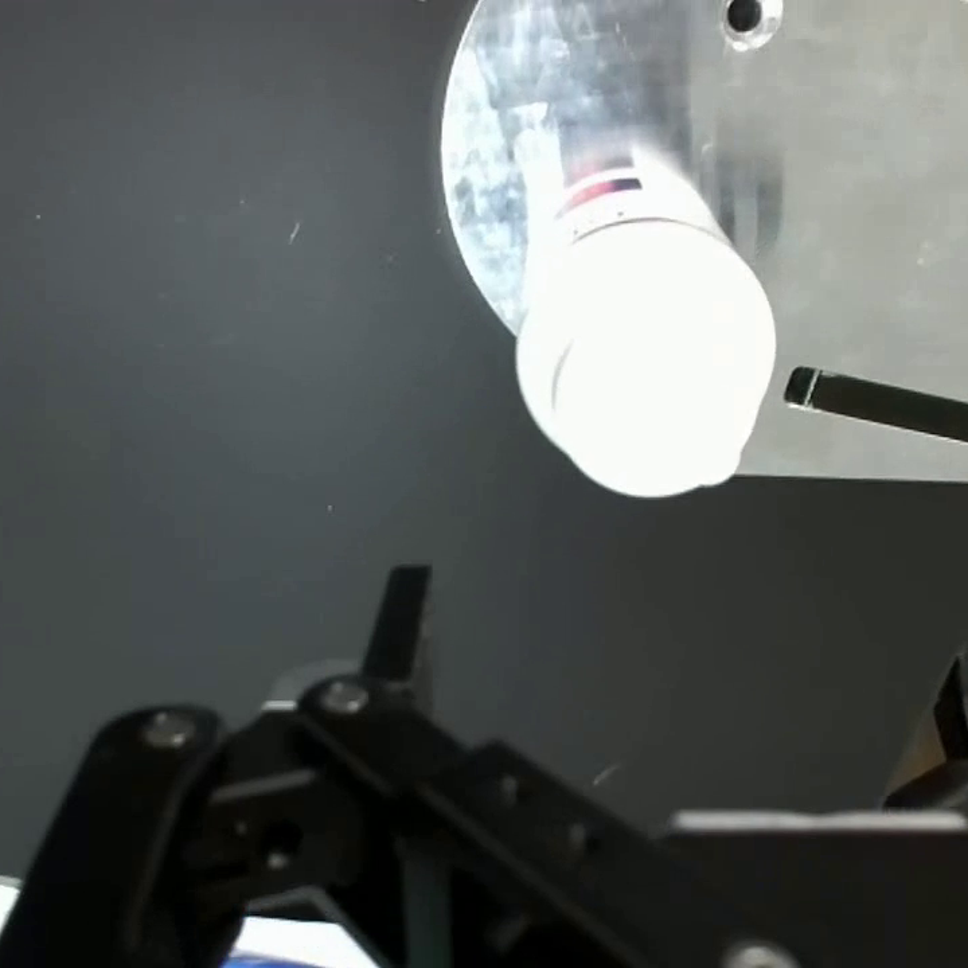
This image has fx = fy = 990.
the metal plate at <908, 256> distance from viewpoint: 27.3 cm
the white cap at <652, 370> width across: 5.1 cm
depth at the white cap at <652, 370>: 18.9 cm
